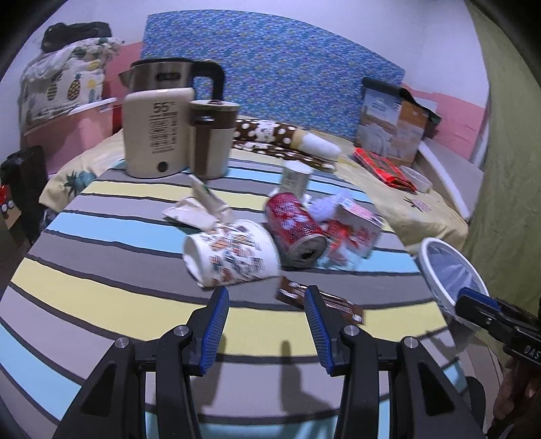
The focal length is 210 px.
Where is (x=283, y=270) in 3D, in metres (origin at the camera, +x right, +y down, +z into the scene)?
(0.017, 0.037, 0.225)

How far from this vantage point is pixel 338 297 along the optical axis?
191 millimetres

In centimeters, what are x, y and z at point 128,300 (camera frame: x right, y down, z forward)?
(-12.7, 5.8, 15.2)

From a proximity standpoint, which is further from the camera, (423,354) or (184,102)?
(184,102)

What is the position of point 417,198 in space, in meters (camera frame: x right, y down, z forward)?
(0.748, -0.190, 0.836)

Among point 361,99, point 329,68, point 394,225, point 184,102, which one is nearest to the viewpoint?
point 184,102

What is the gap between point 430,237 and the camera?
0.709 m

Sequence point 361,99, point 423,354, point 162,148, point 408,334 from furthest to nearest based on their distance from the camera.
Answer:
point 361,99, point 162,148, point 408,334, point 423,354

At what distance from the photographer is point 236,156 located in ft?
2.193

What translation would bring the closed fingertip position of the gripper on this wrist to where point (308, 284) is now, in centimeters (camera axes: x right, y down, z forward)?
(4.3, 1.6, 8.6)

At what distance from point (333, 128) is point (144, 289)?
5.255ft

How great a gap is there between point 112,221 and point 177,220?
101mm

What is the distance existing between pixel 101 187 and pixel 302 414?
42.2 cm

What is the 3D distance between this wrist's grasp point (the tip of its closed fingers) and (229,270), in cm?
6.6

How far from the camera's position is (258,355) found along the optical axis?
5.78 inches

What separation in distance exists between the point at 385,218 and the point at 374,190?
14.4 cm

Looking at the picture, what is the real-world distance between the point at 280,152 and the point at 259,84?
0.791 meters

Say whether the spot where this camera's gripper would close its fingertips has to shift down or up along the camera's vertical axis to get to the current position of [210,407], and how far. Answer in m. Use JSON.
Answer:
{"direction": "down", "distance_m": 0.085}

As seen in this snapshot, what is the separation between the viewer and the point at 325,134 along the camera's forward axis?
4.514 feet

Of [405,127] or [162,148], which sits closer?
[162,148]

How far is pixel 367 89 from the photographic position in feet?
3.578

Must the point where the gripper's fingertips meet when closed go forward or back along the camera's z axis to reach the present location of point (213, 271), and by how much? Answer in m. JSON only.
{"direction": "forward", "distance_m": 0.047}

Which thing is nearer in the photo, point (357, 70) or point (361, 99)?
point (357, 70)

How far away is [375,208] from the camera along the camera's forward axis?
0.414 meters

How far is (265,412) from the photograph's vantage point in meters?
0.109

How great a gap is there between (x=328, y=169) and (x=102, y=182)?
722 mm

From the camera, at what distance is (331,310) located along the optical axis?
0.092m
